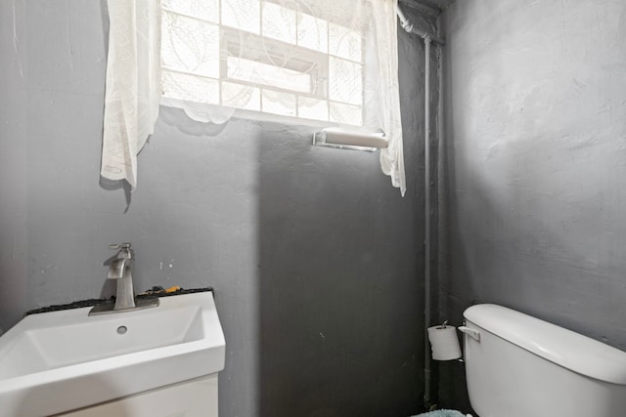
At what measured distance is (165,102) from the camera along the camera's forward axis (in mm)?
924

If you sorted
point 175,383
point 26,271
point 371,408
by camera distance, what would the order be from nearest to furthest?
point 175,383
point 26,271
point 371,408

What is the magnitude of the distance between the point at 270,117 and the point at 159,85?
38 cm

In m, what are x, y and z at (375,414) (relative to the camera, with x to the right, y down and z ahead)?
(0.28, 0.94, 1.27)

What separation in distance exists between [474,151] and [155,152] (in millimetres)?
1288

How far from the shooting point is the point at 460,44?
131 centimetres

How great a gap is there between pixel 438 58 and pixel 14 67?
1.65 m

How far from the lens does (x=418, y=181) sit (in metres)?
1.37

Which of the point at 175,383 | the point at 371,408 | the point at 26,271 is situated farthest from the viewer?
the point at 371,408

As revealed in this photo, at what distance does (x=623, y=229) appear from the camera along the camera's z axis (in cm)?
81

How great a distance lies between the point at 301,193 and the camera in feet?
3.71

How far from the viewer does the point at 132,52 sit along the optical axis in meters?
0.85

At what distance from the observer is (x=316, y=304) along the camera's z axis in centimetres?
116

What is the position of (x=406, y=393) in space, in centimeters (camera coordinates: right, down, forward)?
(45, 89, 133)

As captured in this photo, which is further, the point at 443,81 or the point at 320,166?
the point at 443,81

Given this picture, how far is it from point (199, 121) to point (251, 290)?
64 centimetres

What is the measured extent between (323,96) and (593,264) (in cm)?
106

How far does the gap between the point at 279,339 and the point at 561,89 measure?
4.43ft

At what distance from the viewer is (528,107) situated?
1.04 meters

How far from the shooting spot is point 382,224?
4.22 feet

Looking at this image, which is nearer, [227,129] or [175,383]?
[175,383]

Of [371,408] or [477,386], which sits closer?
[477,386]

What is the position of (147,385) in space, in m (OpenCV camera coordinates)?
(-0.34, 0.37, 0.57)
